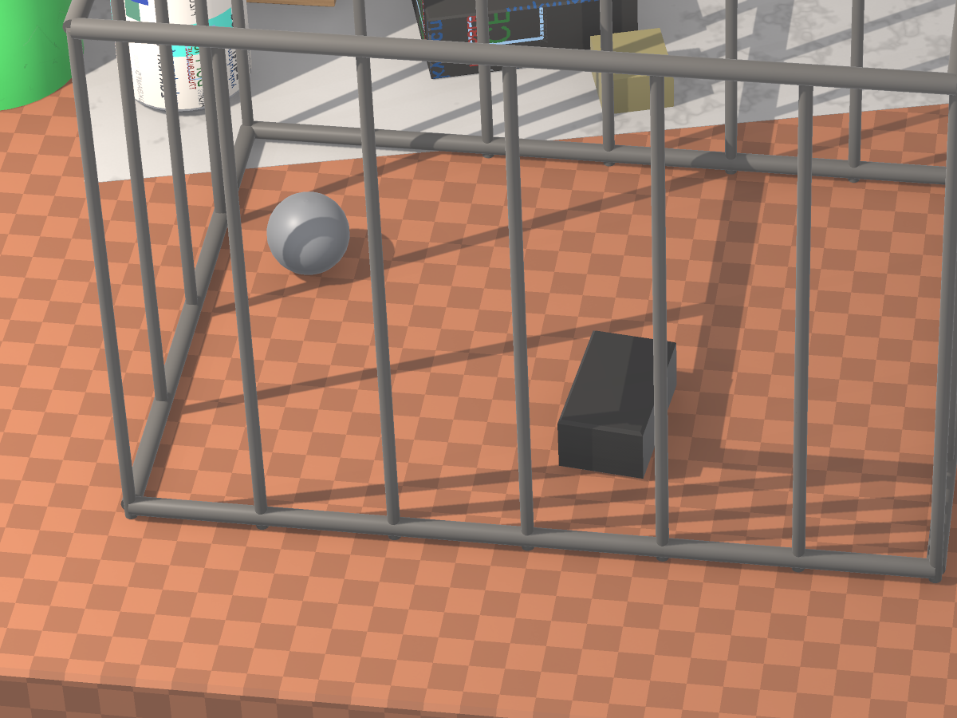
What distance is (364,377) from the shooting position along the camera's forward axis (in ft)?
5.235

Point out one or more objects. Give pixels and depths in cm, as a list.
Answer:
- block (612, 406): 154.5 cm

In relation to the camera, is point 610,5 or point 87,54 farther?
point 87,54

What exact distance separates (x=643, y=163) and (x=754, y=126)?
0.167 feet

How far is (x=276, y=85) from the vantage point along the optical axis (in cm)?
173.2

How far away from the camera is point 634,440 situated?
1.536 meters

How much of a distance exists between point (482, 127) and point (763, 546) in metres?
0.252

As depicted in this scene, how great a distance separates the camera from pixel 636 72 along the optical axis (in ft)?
4.517

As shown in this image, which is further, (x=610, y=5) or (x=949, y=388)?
(x=610, y=5)

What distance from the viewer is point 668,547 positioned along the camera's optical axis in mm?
1511

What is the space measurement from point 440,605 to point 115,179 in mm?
274

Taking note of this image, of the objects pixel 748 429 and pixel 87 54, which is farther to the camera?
pixel 87 54

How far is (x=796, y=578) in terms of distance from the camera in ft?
4.944

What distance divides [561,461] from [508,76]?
0.685 feet

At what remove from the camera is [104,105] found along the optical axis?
1726 millimetres

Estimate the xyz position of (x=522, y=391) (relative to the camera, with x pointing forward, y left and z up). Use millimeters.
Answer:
(1474, -15, -11)

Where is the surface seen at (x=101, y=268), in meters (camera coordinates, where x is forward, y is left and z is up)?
(1.467, 0.127, 0.031)

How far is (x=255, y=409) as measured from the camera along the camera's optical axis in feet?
4.919
